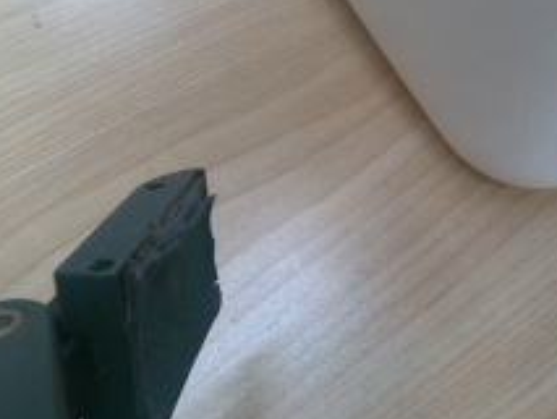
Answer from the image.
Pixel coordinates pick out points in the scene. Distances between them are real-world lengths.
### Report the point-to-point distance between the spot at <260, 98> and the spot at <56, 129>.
6.3 centimetres

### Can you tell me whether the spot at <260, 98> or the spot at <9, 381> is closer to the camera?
The spot at <9, 381>

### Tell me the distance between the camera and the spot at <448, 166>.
17.6 centimetres

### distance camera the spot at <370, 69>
19.5 centimetres

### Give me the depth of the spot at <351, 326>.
15.3 centimetres

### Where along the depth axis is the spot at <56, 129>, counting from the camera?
18.4 centimetres

